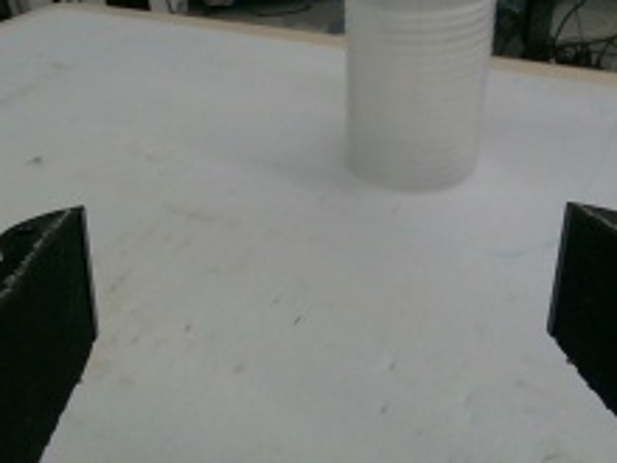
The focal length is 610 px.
How much distance separates the camera from the surface at (121, 231)? [mm]
299 millimetres

How far does the surface at (293, 402) lie from the point of view of this shot? [mm]
212 millimetres

Estimate how far from the lens the surface at (357, 223) is. [mm]
294 millimetres

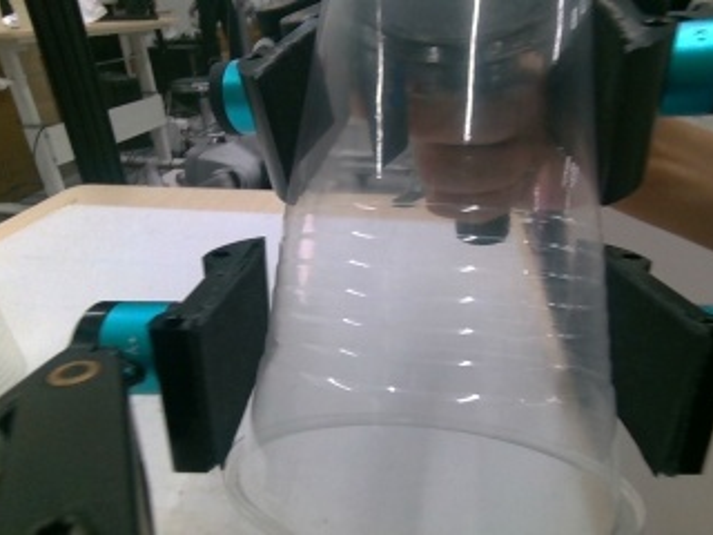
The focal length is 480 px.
How much distance separates the camera from the surface at (575, 351)? [mm]
83 millimetres

How far does the surface at (154, 81) lie from the point of view of this shot? [mm]
3309 millimetres

Estimate how far from the lens the surface at (535, 489) is. [mm]
80 millimetres

